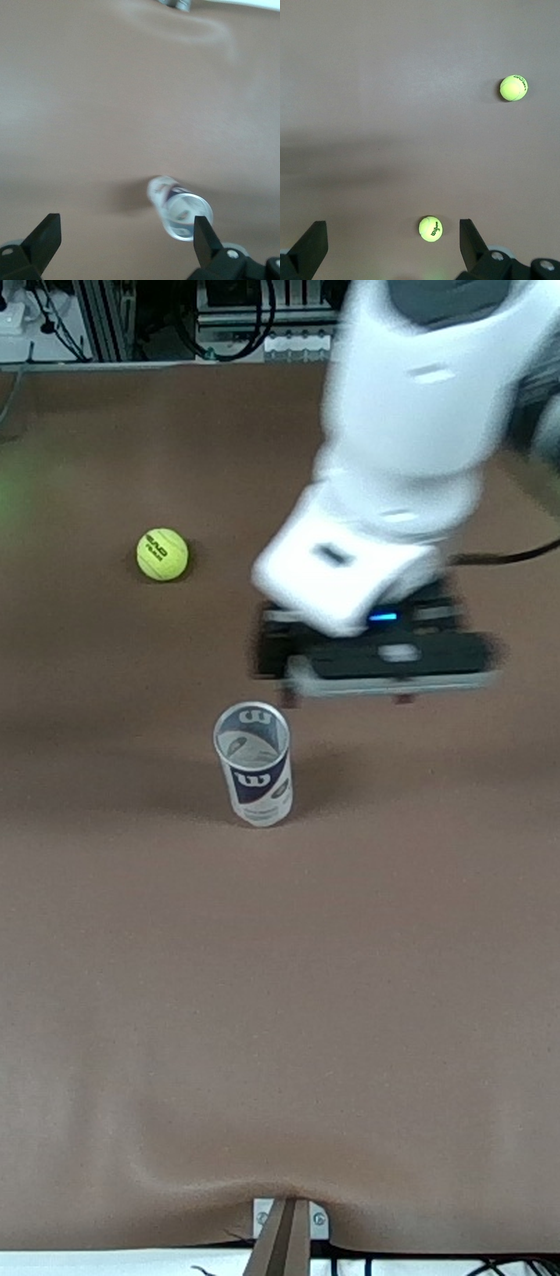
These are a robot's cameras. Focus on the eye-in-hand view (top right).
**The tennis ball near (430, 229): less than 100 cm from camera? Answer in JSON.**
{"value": true}

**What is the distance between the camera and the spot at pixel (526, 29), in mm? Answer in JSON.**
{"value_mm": 615}

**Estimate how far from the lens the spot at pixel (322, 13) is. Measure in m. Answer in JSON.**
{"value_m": 0.579}

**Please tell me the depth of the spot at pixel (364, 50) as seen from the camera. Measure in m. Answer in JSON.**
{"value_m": 0.601}

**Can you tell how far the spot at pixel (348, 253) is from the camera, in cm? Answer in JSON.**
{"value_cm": 69.8}

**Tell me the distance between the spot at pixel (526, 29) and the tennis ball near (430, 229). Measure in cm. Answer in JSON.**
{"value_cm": 60.3}

